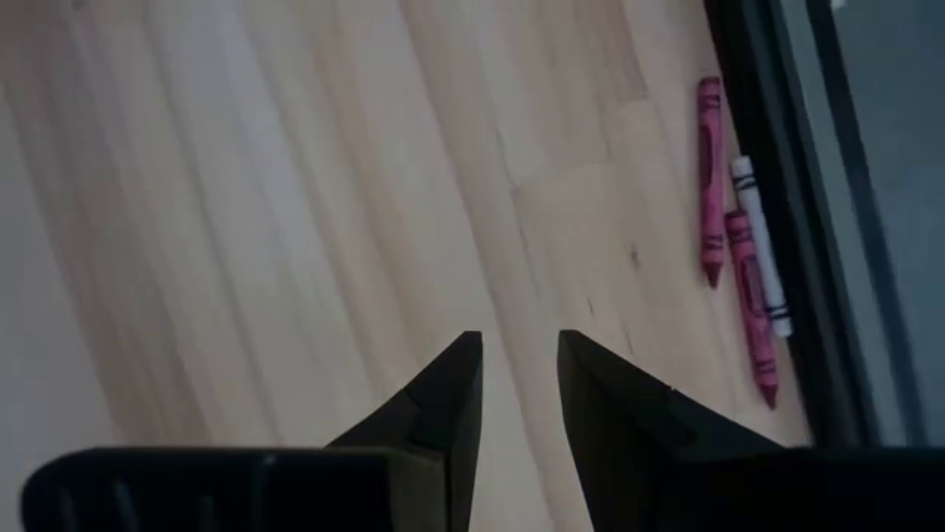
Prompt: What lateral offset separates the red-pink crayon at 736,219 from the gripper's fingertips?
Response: 0.103 metres right

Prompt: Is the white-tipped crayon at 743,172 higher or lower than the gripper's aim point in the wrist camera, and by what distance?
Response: 0.021 metres up

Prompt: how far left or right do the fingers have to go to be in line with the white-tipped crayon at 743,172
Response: 0.106 metres right

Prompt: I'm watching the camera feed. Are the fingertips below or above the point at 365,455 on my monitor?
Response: above

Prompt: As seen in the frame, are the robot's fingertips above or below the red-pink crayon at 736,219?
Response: below

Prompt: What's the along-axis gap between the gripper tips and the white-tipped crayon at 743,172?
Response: approximately 0.116 metres

